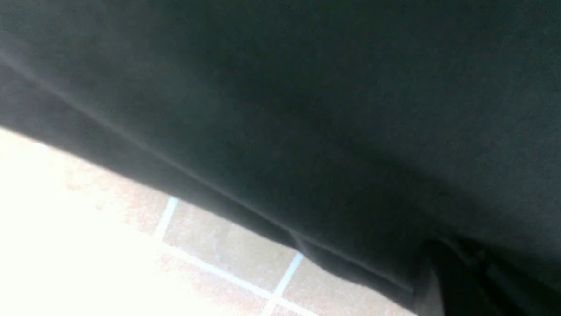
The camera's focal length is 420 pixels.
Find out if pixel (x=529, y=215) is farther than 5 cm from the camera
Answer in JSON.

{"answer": true}

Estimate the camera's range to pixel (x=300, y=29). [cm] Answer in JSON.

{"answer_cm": 10.3}

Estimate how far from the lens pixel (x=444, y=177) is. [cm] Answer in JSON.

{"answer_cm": 11.3}

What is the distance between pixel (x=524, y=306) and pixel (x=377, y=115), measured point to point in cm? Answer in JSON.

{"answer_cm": 5.5}

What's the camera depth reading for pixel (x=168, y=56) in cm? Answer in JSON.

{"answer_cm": 11.4}

